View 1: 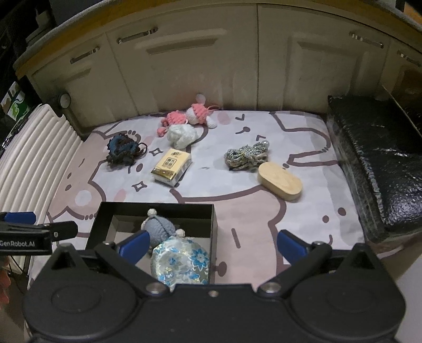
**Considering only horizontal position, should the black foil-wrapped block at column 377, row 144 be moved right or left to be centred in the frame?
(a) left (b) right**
(a) left

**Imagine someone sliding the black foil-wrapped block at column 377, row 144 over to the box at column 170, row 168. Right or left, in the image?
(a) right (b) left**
(b) left

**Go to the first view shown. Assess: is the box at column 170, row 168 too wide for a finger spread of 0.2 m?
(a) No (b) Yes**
(a) No

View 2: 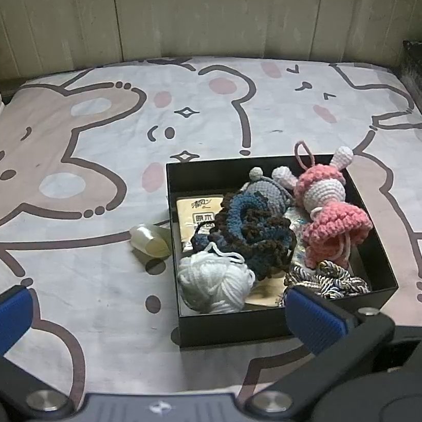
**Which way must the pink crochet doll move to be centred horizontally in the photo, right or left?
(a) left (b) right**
(a) left

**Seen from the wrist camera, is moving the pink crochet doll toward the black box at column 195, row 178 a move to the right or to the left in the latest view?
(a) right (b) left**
(b) left

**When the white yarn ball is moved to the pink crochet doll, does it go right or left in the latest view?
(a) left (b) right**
(b) right

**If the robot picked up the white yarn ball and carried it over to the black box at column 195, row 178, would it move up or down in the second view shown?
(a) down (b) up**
(b) up

